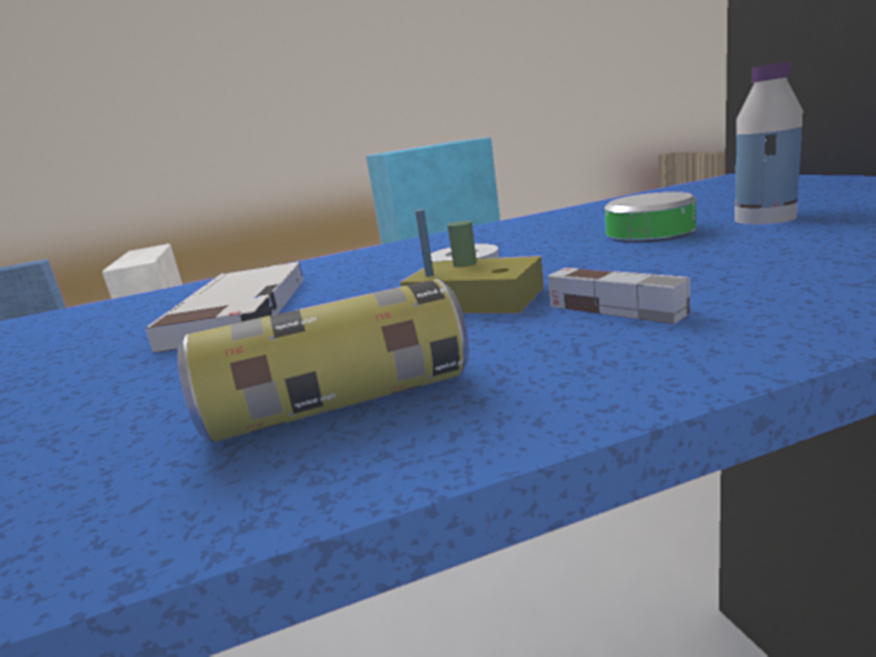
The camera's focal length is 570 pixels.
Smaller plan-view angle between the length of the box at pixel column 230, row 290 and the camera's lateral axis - 87 degrees
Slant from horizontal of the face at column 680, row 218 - 90 degrees
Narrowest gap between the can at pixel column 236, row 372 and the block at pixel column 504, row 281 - 8.0 centimetres
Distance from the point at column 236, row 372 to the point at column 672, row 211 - 42.5 centimetres
